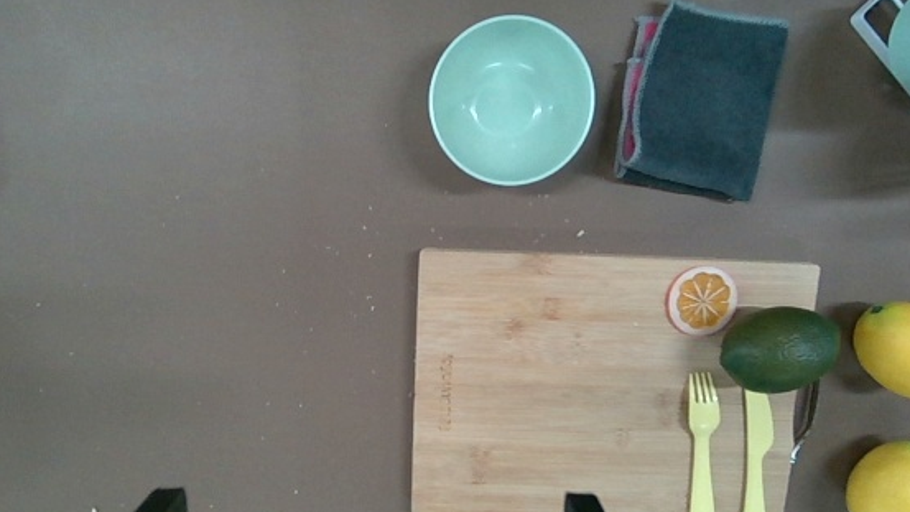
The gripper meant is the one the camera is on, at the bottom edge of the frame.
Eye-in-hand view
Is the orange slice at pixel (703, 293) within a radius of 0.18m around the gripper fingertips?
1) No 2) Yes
1
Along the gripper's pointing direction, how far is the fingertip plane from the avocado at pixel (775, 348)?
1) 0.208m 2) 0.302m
2
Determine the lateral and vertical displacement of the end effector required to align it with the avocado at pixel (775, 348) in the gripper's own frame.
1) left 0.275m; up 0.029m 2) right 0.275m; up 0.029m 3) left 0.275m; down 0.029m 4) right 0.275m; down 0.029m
4
